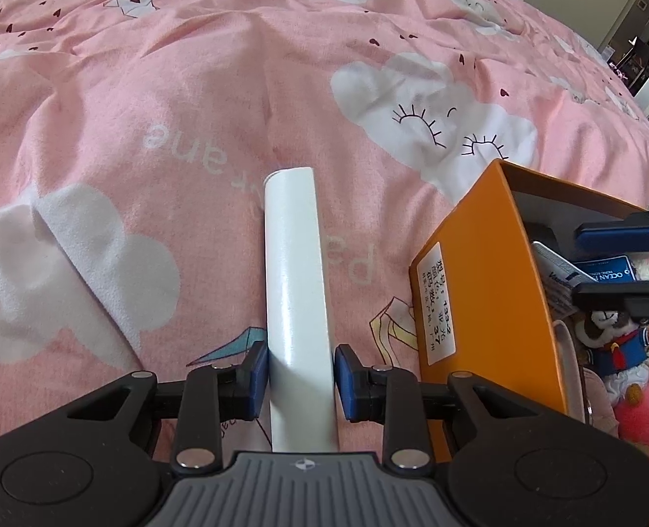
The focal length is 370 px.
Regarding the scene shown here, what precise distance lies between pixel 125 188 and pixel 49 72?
7.28 inches

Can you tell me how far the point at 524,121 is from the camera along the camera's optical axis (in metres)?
0.346

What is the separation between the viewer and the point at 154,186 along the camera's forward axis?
15.9 cm

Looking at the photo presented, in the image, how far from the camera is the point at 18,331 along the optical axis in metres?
0.106

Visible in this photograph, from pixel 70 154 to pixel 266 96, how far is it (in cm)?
14.4

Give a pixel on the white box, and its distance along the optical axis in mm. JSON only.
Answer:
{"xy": [297, 280], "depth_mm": 153}

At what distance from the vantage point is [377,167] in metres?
0.265

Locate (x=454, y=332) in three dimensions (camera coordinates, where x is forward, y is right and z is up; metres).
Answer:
(0.194, 0.072, -0.038)

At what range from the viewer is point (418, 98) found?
317 millimetres

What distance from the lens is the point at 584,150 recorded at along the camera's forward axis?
326mm

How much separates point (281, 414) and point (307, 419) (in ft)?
0.035

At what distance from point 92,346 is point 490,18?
86.5cm

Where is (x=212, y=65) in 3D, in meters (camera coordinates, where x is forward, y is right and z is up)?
(0.211, -0.073, 0.133)

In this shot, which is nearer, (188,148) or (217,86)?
(188,148)

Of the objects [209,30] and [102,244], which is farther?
[209,30]

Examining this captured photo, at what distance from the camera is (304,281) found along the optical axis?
0.502ft

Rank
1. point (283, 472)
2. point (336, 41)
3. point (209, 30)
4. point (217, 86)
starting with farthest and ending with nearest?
1. point (336, 41)
2. point (209, 30)
3. point (217, 86)
4. point (283, 472)

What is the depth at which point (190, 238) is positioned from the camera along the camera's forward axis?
16.4 centimetres
